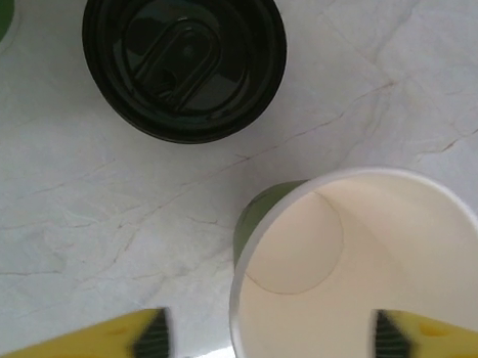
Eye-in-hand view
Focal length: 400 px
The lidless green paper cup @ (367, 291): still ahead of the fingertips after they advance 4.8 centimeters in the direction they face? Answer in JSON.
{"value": true}

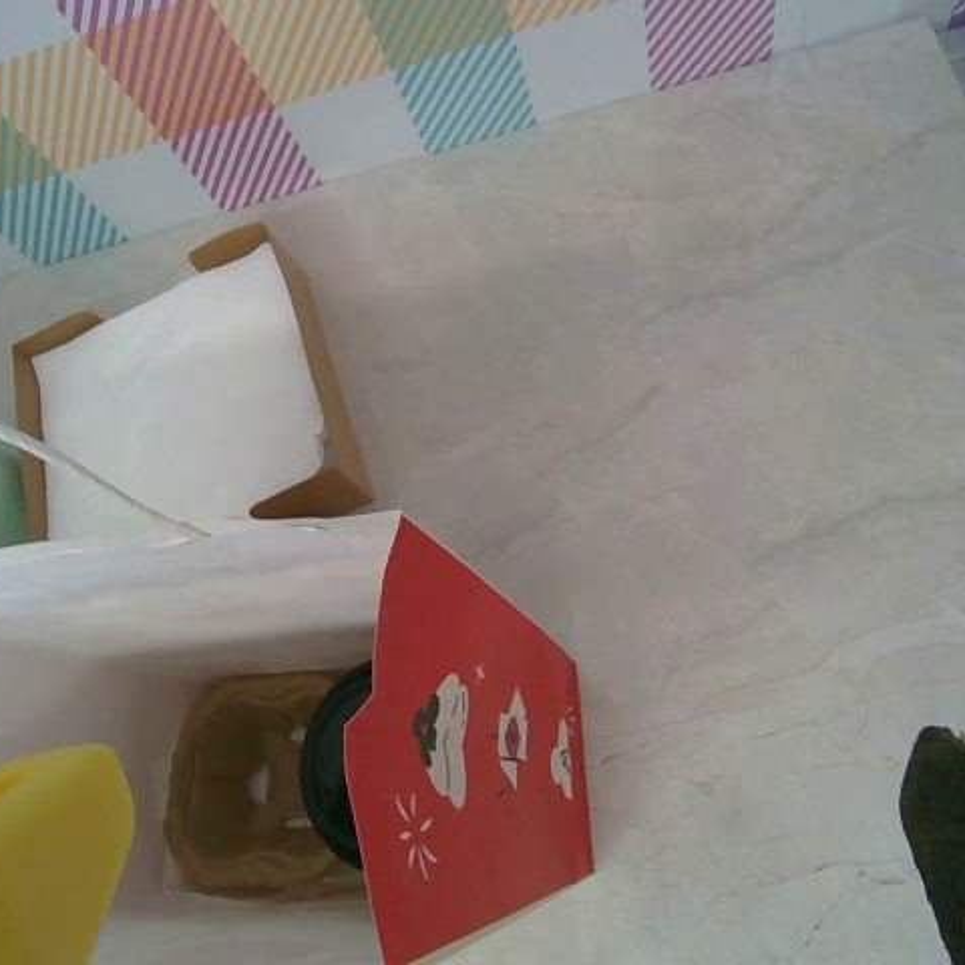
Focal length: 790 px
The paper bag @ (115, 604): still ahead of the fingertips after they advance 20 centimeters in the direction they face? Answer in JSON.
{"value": false}

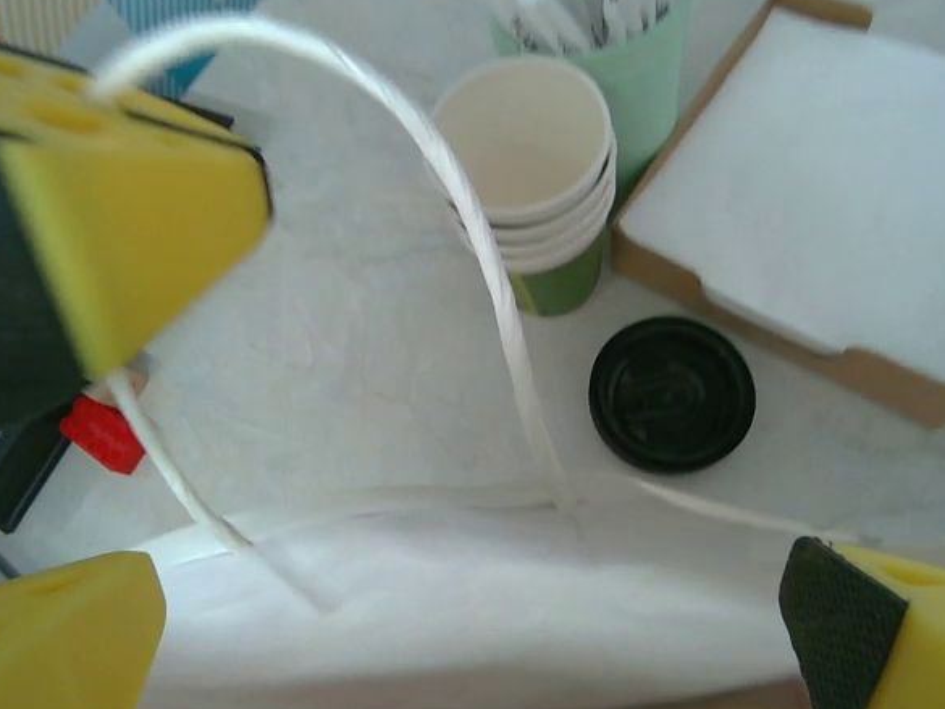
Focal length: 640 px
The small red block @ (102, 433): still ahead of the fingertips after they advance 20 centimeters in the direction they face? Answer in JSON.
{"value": true}

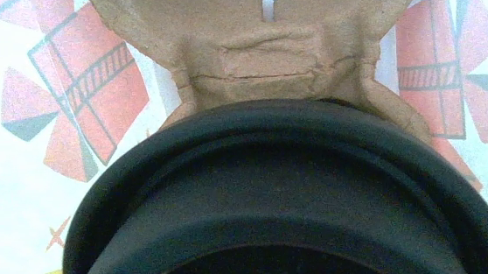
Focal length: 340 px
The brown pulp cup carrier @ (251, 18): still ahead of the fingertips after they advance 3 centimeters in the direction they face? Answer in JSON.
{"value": true}

